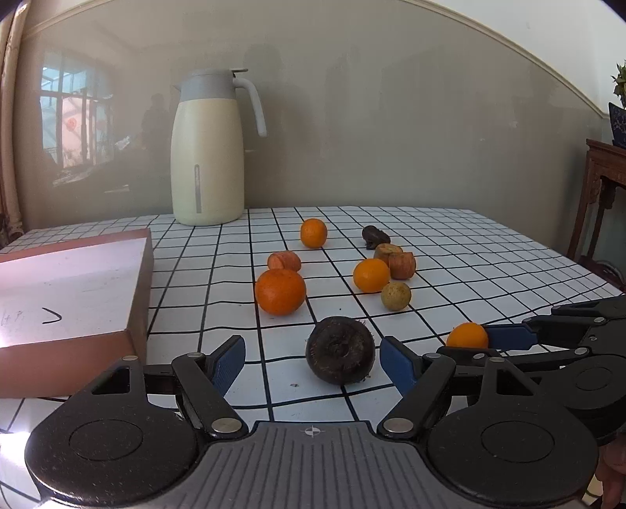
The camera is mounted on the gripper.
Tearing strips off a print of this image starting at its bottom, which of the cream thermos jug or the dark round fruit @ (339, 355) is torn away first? the dark round fruit
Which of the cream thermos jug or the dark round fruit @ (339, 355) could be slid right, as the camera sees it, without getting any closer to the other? the dark round fruit
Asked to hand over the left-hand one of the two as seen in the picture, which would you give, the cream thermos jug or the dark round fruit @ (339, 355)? the cream thermos jug
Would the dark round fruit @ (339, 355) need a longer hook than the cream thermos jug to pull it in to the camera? no
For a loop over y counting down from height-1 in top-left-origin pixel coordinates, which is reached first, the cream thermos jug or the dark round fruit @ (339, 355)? the dark round fruit
